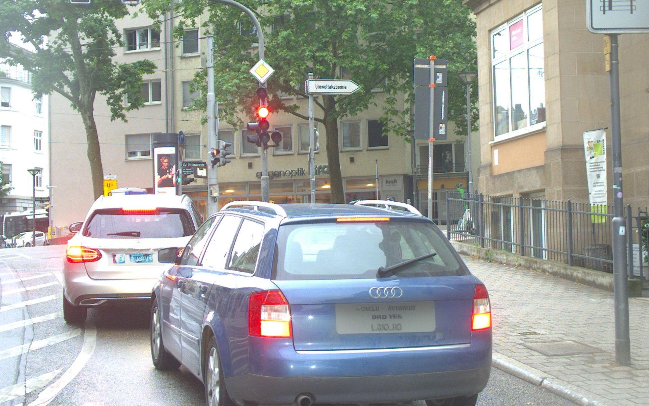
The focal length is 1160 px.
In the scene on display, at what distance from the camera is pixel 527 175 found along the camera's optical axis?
21.0 m

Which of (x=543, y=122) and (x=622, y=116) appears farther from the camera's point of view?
(x=543, y=122)

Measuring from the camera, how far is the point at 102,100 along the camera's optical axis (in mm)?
55204

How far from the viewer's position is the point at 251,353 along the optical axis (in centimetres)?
685

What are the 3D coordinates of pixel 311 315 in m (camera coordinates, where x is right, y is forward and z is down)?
(-0.06, 6.61, 0.66)

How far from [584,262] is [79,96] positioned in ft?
129

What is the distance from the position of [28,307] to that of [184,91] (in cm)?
4986

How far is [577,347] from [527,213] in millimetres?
10628

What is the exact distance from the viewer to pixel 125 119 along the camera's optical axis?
216ft

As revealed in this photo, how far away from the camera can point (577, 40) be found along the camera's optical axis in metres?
19.2

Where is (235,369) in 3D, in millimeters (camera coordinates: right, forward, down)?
(-521, 6915, 1013)

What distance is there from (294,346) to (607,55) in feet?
45.8

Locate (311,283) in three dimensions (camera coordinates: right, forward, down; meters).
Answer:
(-0.06, 6.67, 0.48)

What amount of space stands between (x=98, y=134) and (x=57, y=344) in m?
56.0

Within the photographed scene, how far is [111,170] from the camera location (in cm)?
5423

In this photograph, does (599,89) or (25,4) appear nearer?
(599,89)

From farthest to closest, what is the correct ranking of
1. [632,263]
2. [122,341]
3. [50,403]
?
[632,263]
[122,341]
[50,403]

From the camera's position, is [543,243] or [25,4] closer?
[543,243]

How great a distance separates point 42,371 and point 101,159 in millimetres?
45188

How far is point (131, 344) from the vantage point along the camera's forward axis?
11618mm

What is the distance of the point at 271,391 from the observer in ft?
22.2

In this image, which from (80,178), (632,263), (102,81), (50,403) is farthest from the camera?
(80,178)

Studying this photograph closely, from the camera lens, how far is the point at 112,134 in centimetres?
6598
